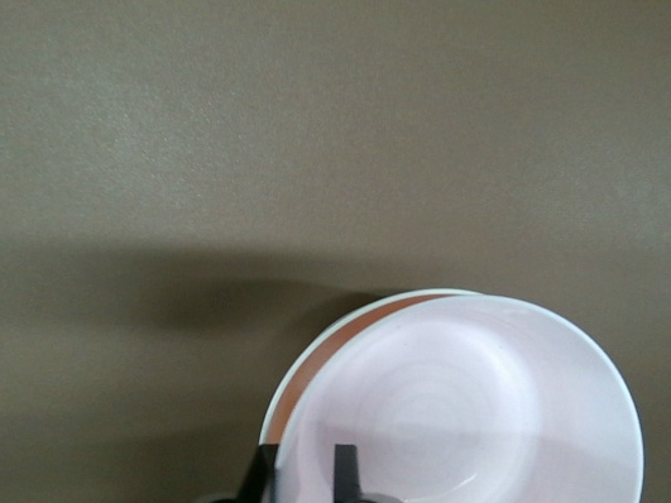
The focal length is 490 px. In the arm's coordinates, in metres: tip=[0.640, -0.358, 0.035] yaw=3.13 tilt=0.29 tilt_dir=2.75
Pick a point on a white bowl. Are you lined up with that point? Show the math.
White bowl: pixel (484, 410)
Going straight down, the gripper lands at: (300, 464)
Error right in the picture ~ 0.079 m
Error up in the picture ~ 0.004 m
Picture right, in the arm's axes = (cos(yaw), sin(yaw)) = (cos(3.13), sin(3.13)) = (-1.000, 0.012)
Picture up, in the arm's axes = (-sin(yaw), cos(yaw)) = (-0.012, -1.000)
Move = error right * picture right + error up * picture up = 0.079 * (-1.000, 0.012) + 0.004 * (-0.012, -1.000) = (-0.079, -0.003) m
New position = tip + move = (0.640, -0.358) + (-0.079, -0.003) = (0.561, -0.361) m
Distance to move = sqrt((-0.079)**2 + (-0.003)**2) = 0.079 m
Lined up (within 0.02 m)? 0.079 >= 0.02, so no
